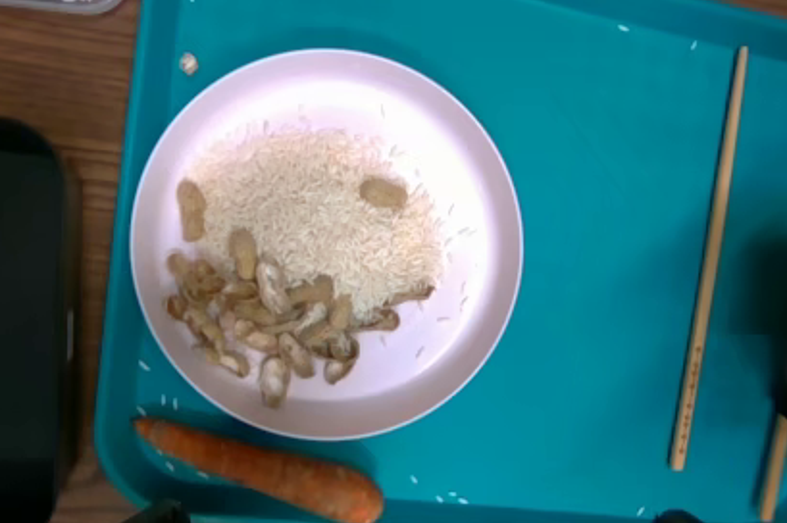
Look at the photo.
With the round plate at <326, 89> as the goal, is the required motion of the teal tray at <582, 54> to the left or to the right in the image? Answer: Left.
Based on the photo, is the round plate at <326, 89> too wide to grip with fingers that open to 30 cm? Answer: No.
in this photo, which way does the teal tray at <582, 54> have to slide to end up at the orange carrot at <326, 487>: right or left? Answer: Left.
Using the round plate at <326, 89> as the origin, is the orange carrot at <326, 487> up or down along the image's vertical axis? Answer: Down.
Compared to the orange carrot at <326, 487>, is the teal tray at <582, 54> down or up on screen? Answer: Up.
